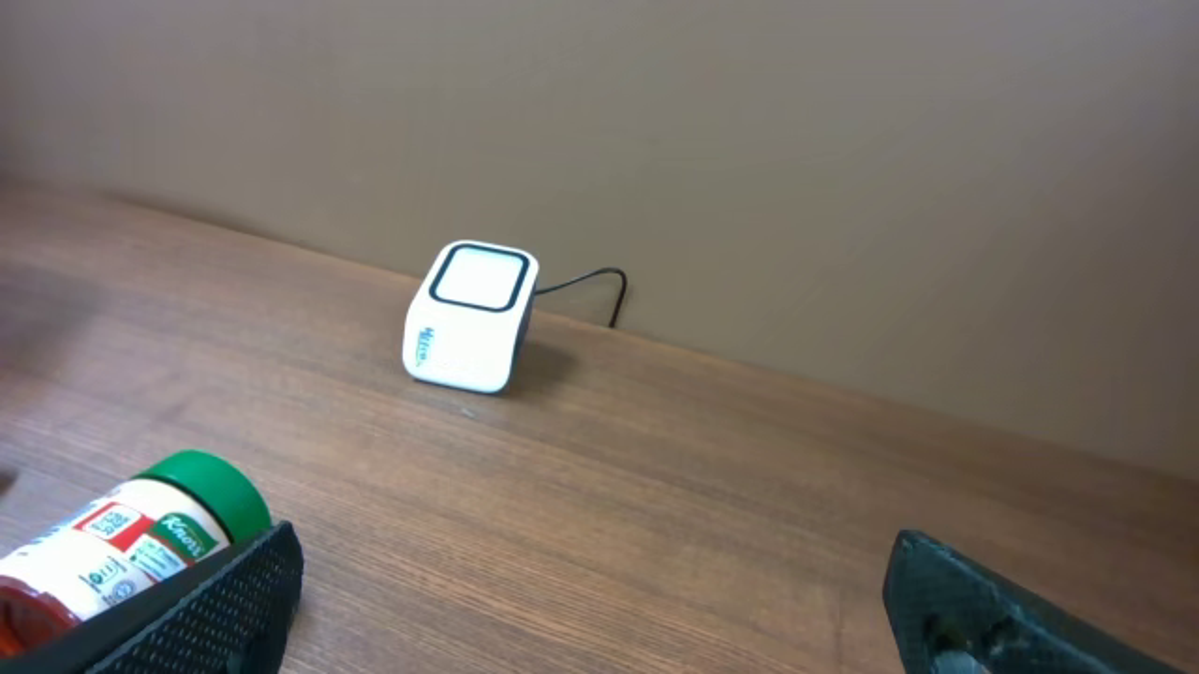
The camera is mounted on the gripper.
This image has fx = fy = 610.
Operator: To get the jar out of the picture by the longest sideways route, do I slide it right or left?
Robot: right
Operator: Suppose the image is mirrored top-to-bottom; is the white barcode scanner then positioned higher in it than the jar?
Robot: no
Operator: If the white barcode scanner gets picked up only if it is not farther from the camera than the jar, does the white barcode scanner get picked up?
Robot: no
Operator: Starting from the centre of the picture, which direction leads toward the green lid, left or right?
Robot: left
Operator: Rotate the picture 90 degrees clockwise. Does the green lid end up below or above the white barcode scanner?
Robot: above
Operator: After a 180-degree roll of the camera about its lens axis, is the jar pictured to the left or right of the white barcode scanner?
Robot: right
